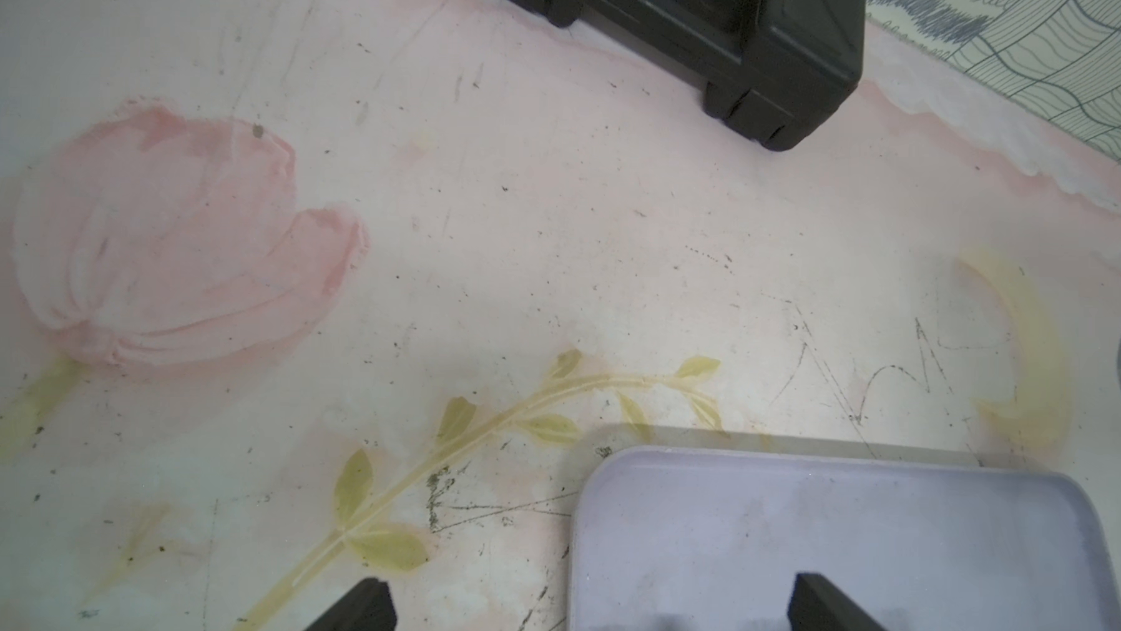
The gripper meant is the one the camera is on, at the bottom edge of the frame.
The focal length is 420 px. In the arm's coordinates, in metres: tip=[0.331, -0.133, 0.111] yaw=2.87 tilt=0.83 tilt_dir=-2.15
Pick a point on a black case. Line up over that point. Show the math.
Black case: pixel (776, 50)
Spot straight below the gripper: (522, 557)
Error right in the picture ≈ 0.114 m
Error up in the picture ≈ 0.240 m
Picture right, in the arm's axes = (cos(yaw), sin(yaw)) = (cos(2.87), sin(2.87)) = (-0.963, 0.268)
Picture up, in the arm's axes = (-sin(yaw), cos(yaw)) = (-0.268, -0.963)
Move = error right × picture right + error up × picture up = 0.114 × (-0.963, 0.268) + 0.240 × (-0.268, -0.963) = (-0.174, -0.201) m
Target = tip + move = (0.331, -0.133) + (-0.174, -0.201) = (0.157, -0.334) m
Distance to move = √((-0.174)² + (-0.201)²) = 0.266 m
Lined up before the move (within 0.02 m)? 0.266 ≥ 0.02, so no
